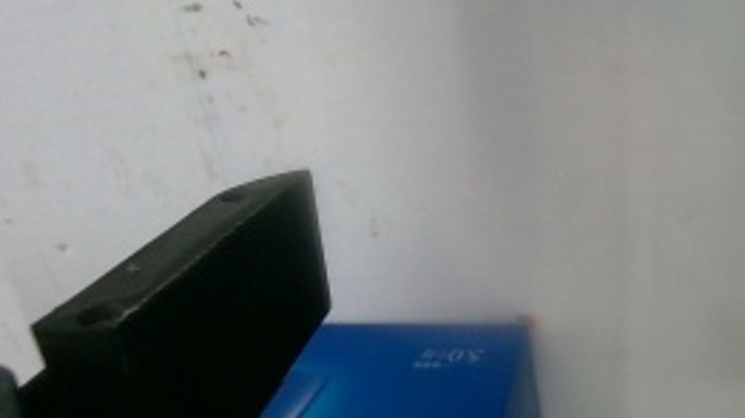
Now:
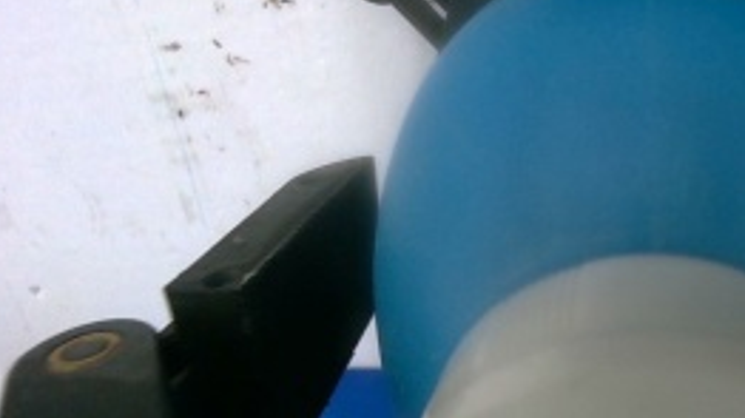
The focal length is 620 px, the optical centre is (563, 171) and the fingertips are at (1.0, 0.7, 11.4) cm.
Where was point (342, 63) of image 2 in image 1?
[361, 25]
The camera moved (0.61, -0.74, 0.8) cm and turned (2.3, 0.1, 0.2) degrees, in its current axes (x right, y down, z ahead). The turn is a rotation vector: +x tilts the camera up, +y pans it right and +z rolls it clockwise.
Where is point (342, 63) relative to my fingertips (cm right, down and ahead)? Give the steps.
Match in image 1: (361, 25)
Lens distortion: small
Without the rotation = (361, 25) rotated by (-2.3, -0.1, -0.2) degrees = (361, 52)
Shift in x = 361 - 342 = 19 px
Pixels from centre = 361 - 563 = -202 px
Depth = (focal length × move right - pixels from centre × move ahead) / shift = (620 × 0.61 - (-202) × 0.8) / 19 = (378.2 - (-161.6)) / 19 = 539.8 / 19 = 28.4 cm
Right of the camera = (x - centre x) × depth / focal length = (342 - 563) × 28.4 / 620 = -10.1 cm
Down from the camera = (y - centre y) × depth / focal length = (63 - 171) × 28.4 / 620 = -4.9 cm
Offset = (right, down, depth) - fingertips = (-10.1, -4.9, 28.4) - (1.0, 0.7, 11.4) = (-11.1, -5.6, 17.0) cm
Would closing now pinch that exact spot? no
